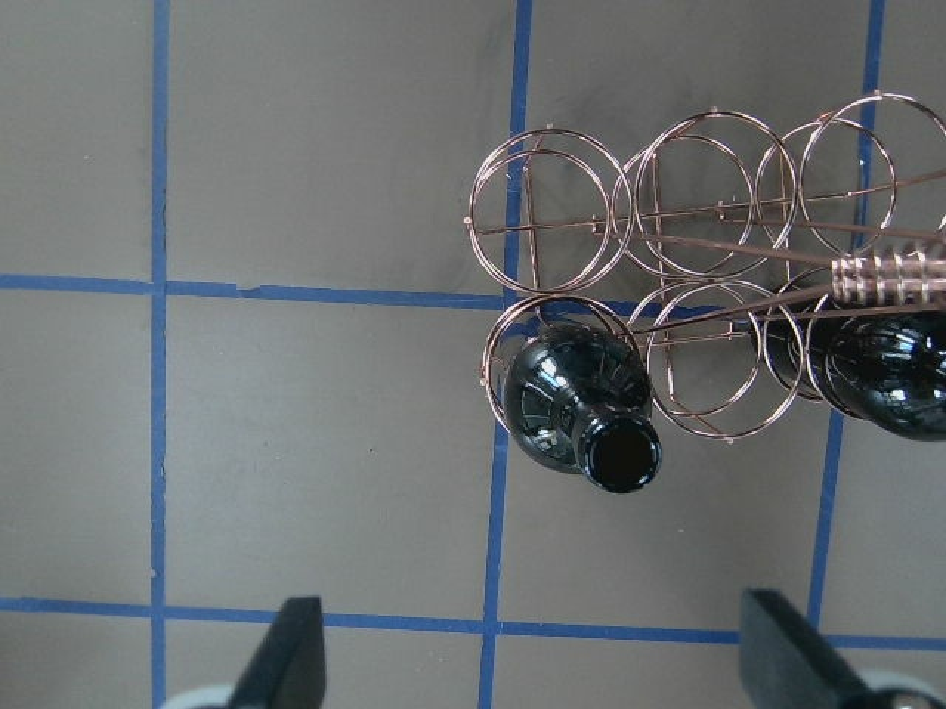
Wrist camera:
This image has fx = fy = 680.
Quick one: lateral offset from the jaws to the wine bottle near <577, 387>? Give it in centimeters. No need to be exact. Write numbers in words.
right by three centimetres
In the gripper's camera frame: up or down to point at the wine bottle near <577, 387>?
up
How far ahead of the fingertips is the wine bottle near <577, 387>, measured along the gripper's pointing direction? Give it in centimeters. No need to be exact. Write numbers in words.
fifteen centimetres
